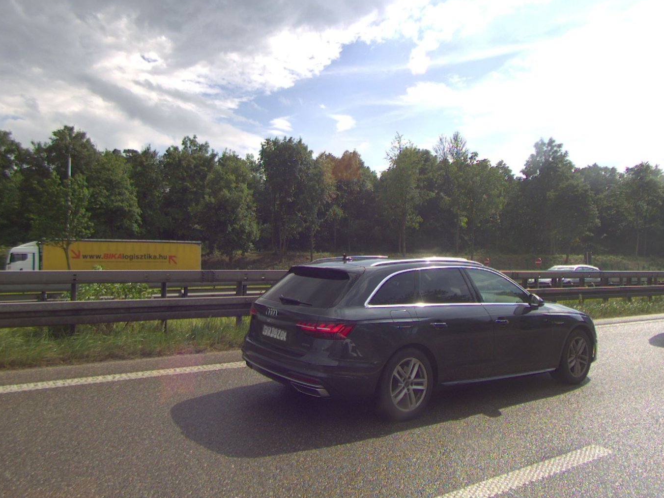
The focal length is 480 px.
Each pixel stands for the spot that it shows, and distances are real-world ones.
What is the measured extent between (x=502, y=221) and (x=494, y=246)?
13.4 ft

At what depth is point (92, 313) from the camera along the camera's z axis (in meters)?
6.38

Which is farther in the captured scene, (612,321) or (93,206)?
(93,206)

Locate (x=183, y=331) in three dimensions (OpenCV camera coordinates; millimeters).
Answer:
(-2263, 1199, 7129)

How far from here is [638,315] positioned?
1298 centimetres

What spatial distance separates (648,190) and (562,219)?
69.6 ft

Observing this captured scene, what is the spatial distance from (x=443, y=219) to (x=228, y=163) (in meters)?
39.6

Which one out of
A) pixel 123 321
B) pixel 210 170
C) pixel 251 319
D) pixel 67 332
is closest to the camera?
pixel 251 319

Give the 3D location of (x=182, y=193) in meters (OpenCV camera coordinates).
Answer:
(-18.40, -6.45, 57.60)

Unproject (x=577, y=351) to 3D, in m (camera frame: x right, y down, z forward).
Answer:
(2.96, 1.20, 6.23)

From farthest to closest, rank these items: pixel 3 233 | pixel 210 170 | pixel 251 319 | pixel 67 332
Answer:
pixel 3 233
pixel 210 170
pixel 67 332
pixel 251 319

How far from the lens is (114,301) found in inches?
259

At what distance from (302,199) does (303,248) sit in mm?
16791

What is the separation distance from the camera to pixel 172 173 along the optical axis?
58743mm

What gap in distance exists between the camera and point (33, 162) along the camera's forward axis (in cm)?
5228

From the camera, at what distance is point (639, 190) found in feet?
275

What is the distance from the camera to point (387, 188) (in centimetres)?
6549

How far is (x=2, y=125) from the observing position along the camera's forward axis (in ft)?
167

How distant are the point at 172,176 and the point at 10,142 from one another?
18.5 meters

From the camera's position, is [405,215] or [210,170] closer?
[210,170]

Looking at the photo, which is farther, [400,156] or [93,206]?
[400,156]

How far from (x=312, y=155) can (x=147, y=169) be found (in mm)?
22809

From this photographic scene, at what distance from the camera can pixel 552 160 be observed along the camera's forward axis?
3137 inches
